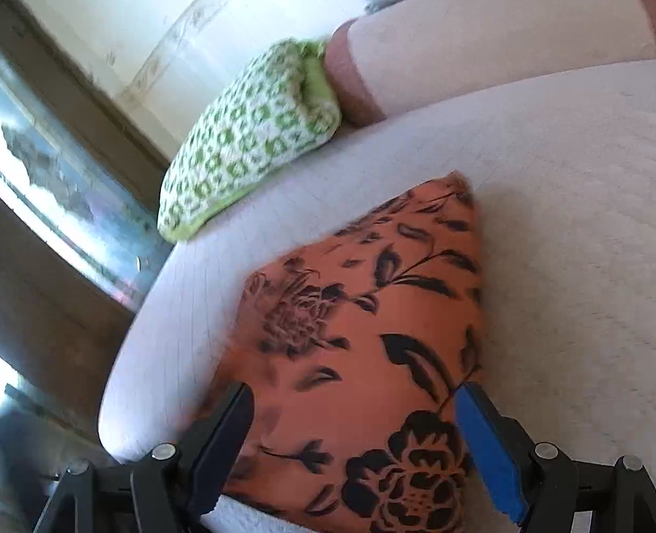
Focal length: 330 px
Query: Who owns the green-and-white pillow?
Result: I can't tell from the photo who owns it.
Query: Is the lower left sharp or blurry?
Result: Blurry
Query: Length of the straight line joining the pink bolster at (495, 28) and the green-and-white pillow at (250, 134)?
Result: Just about 0.493 m.
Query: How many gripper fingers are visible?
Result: Two gripper fingers are visible.
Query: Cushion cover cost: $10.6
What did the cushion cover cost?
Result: $10.6
